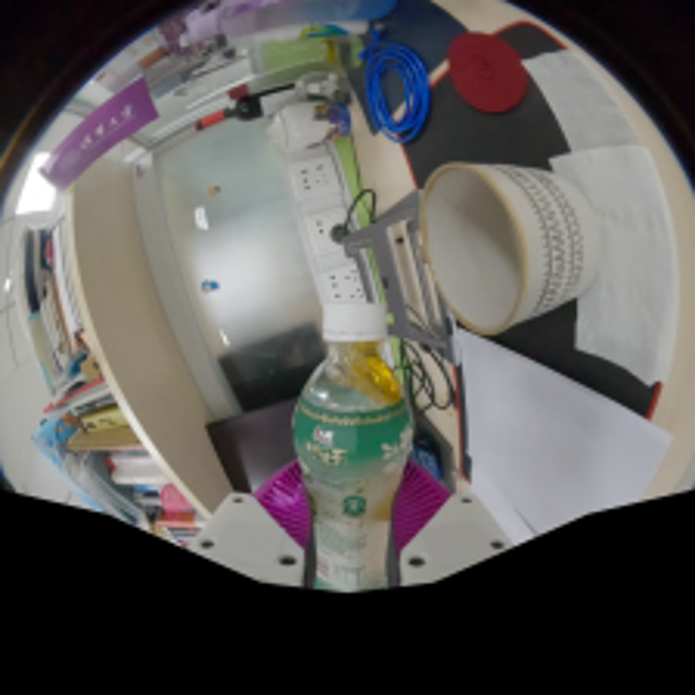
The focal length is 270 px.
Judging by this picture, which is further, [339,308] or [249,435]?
[249,435]

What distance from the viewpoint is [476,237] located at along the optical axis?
5.97 inches

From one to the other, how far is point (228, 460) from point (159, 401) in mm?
216

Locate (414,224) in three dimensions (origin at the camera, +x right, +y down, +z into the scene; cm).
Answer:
(8.5, -15.7, 32.0)

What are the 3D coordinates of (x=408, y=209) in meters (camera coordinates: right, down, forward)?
(0.075, -0.173, 0.307)

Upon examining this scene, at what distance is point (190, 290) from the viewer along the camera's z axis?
1.597 feet

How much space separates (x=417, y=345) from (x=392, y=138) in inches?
14.18

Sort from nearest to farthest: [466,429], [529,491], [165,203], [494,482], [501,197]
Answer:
1. [501,197]
2. [529,491]
3. [494,482]
4. [466,429]
5. [165,203]

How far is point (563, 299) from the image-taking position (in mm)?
103

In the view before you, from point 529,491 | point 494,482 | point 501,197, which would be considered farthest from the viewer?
point 494,482

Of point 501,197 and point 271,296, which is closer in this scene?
point 501,197

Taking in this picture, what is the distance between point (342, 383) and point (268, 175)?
1.697 feet

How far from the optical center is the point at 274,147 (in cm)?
42.5

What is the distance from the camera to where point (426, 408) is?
1.798 feet

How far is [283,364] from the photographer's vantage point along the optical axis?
578 millimetres

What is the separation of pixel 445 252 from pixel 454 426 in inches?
14.53

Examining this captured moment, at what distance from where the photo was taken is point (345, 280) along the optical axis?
1.669ft

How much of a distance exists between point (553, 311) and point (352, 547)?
0.20 metres

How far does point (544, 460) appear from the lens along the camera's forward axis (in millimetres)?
191

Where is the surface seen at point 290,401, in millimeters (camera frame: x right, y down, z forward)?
(-117, 110, 526)

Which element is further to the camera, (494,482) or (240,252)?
(240,252)

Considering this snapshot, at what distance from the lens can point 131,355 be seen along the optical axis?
0.33 metres

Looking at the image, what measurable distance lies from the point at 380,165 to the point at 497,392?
1.199 ft
